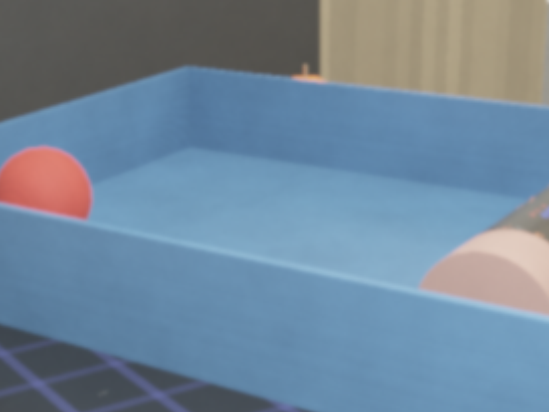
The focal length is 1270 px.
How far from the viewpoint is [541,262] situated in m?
0.649

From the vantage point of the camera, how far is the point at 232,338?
2.176ft

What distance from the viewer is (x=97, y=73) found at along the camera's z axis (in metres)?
1.289

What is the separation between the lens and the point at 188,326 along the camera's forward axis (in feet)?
2.221

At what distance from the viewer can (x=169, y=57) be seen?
52.54 inches

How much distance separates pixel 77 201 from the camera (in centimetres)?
79.3
